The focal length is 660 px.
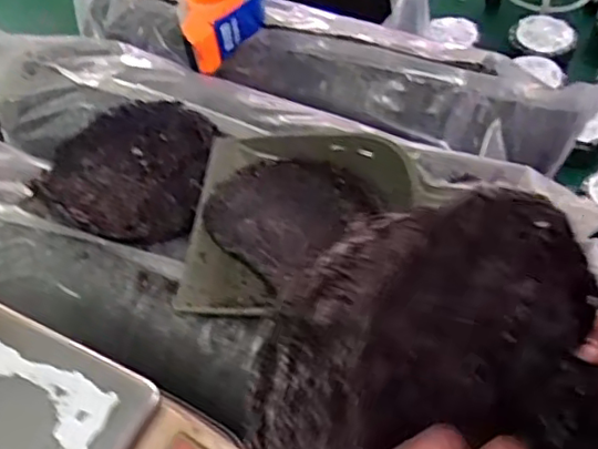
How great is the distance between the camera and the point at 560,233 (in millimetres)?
339

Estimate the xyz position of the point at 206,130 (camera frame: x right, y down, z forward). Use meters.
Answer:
(-0.108, -0.110, 0.773)

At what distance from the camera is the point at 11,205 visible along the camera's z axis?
0.729 metres

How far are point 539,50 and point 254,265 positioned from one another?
1.664 meters

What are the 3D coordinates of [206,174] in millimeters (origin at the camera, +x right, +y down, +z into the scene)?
(-103, -56, 742)

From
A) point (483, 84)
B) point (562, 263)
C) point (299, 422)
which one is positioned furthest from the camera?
point (483, 84)

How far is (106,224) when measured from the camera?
0.693 meters

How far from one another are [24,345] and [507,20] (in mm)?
2072

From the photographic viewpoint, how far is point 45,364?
50.2 cm

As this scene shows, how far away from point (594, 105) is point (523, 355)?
1.740ft

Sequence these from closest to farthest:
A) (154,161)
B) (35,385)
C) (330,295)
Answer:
1. (330,295)
2. (35,385)
3. (154,161)

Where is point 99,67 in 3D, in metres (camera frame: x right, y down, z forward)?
(-0.267, -0.210, 0.886)

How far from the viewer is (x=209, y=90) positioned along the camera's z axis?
852 millimetres

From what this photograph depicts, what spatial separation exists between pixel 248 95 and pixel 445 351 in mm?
609

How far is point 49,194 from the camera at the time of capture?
717mm

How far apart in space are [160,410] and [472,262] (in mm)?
302

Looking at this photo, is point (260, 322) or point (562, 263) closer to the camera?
point (562, 263)

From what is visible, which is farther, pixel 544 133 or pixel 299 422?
pixel 544 133

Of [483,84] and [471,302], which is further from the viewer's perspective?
[483,84]

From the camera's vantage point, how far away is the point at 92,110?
867mm

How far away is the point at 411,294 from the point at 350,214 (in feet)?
1.346

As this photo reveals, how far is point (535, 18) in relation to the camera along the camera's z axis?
208.3cm

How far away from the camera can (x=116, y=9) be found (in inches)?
40.46
